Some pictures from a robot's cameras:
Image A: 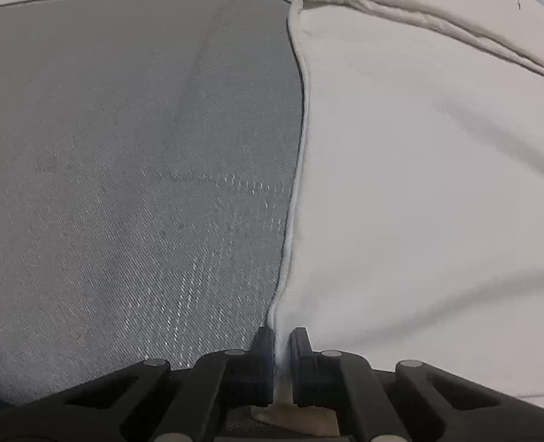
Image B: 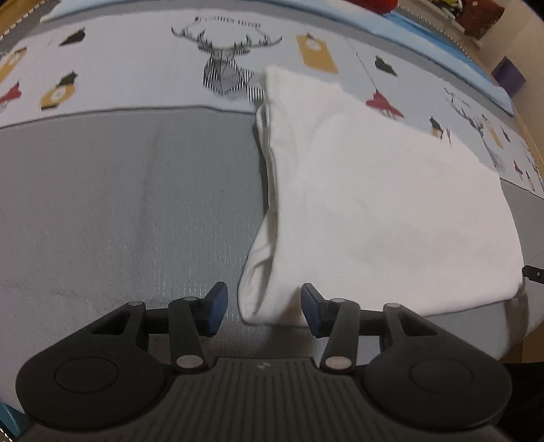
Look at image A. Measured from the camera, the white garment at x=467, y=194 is 21.3 cm away.
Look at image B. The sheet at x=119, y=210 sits 19.2 cm from the camera.
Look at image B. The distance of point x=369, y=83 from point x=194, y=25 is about 31.2 cm.
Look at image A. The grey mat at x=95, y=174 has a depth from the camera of 19.8 cm.
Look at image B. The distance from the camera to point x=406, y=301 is 20.3 cm.
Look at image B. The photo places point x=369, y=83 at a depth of 34.9 cm.
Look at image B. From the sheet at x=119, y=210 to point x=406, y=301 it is 27.0 cm.
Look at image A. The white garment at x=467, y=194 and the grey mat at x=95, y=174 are 22.8 cm apart.
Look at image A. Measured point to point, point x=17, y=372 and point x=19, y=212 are 9.3 cm apart.
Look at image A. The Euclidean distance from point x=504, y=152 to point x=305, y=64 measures 16.1 cm.
